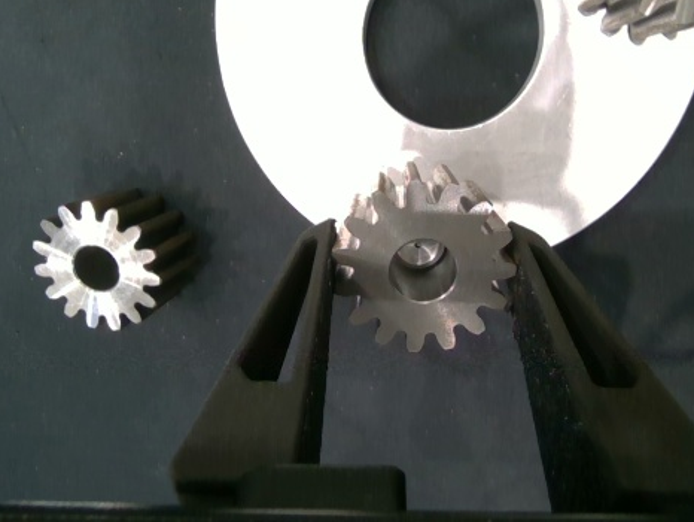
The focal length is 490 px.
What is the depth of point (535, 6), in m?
0.14
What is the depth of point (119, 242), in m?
0.14
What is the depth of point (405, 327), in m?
0.11
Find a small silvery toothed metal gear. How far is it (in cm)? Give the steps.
Position in the image: (118, 263)
Edge pixels: (100, 197), (131, 322)
Size in the image = √((131 − 100)² + (322 − 197)²) = 129 px
Physical size ≈ 4.0 cm
Distance from the camera = focal length × physical size / size in the image = 490 × 4.0 / 129 = 15.2 cm
